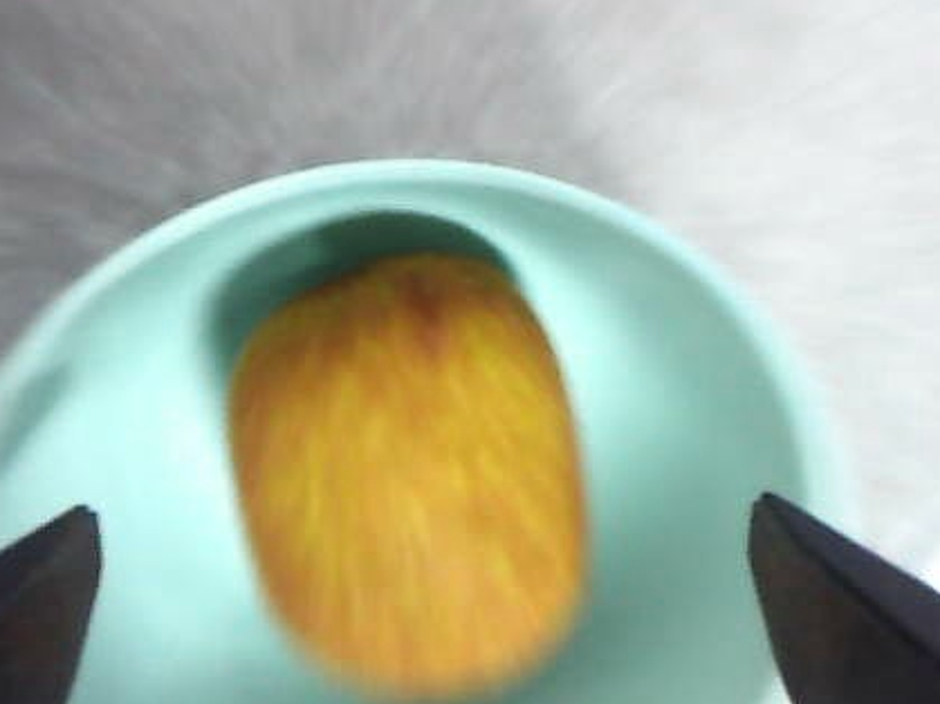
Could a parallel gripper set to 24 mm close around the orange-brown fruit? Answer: no
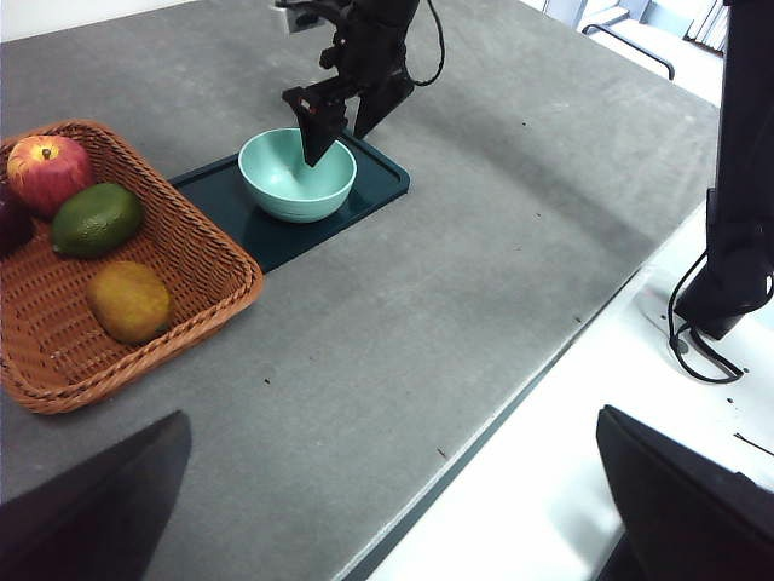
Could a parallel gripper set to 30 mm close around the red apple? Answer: no
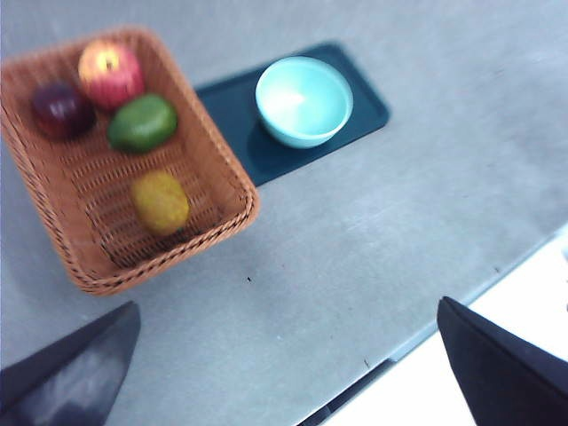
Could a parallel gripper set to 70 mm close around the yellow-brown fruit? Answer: yes
